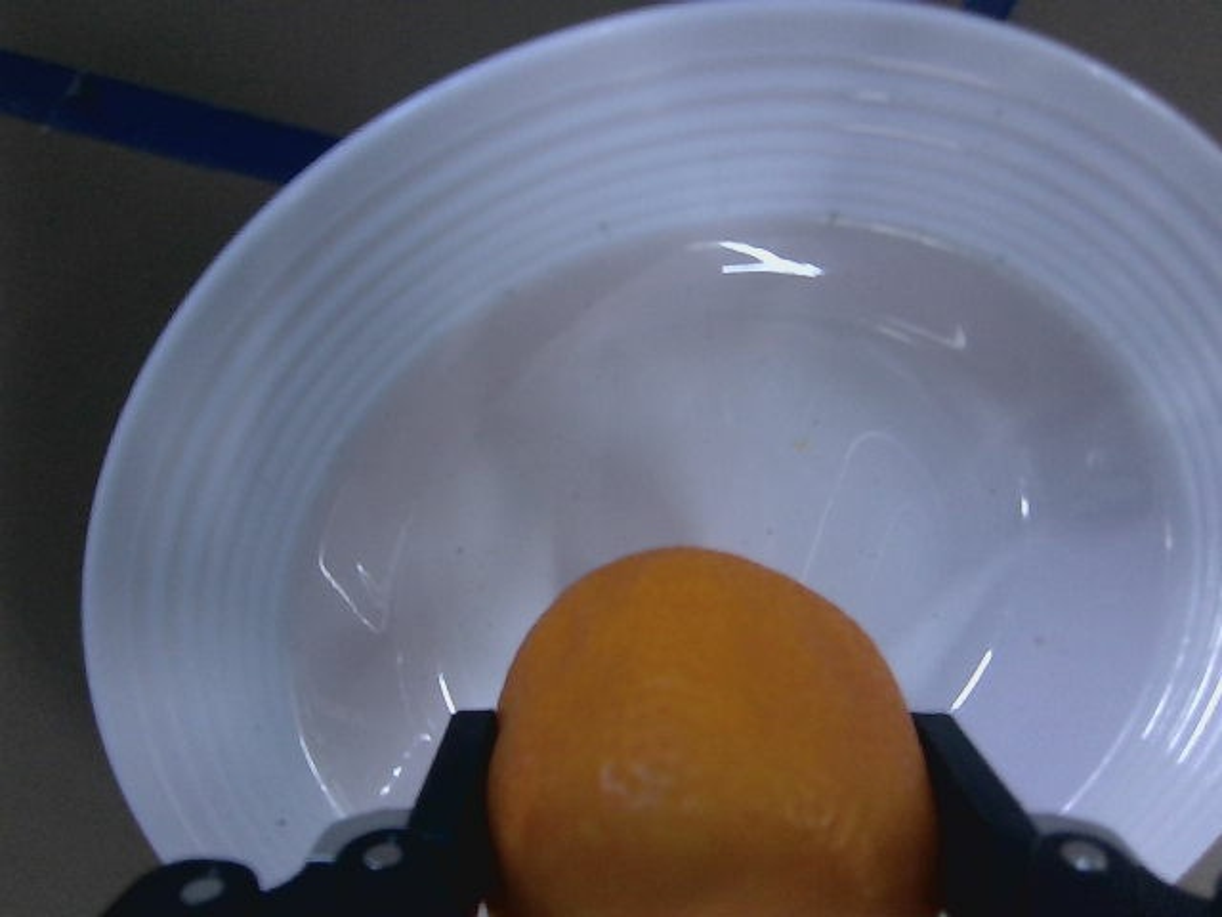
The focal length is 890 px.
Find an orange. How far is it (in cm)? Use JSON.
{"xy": [707, 755], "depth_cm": 11.9}
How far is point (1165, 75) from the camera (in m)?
0.159
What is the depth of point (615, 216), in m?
0.133
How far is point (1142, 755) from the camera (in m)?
0.189
